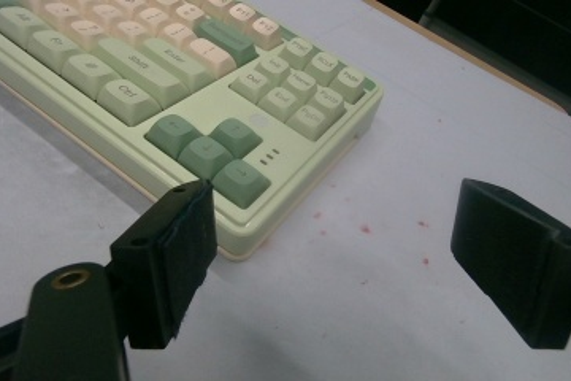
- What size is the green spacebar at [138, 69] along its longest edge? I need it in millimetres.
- close to 51 mm
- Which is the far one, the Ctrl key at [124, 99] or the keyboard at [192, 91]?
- It would be the keyboard.
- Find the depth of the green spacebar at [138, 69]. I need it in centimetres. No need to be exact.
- It's roughly 17 cm from the lens.
